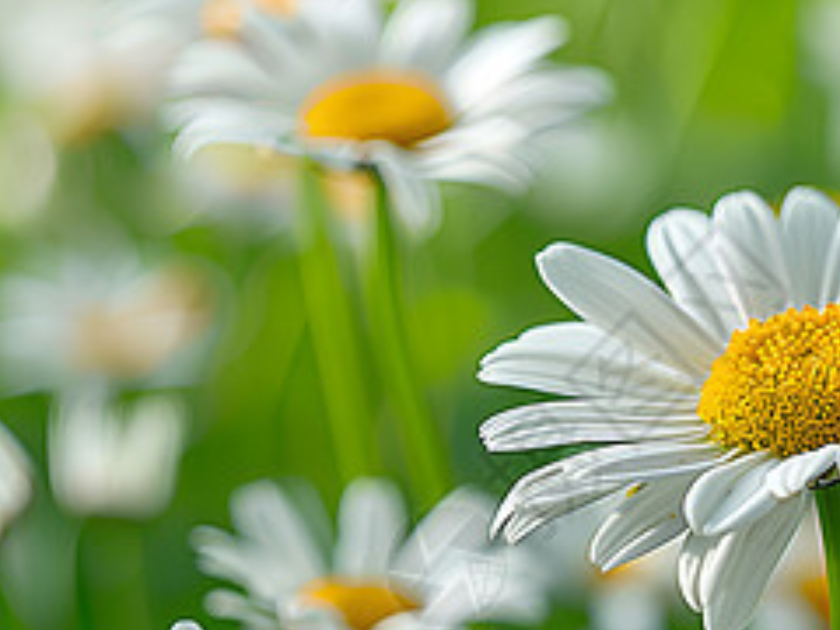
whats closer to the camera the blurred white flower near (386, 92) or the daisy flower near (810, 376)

the daisy flower

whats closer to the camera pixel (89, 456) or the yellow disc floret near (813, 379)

the yellow disc floret near (813, 379)

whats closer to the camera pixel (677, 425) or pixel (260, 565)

pixel (677, 425)

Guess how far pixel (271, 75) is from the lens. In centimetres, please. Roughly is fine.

roughly 33 cm

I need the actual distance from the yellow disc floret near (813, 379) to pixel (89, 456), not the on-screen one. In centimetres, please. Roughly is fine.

roughly 14 cm

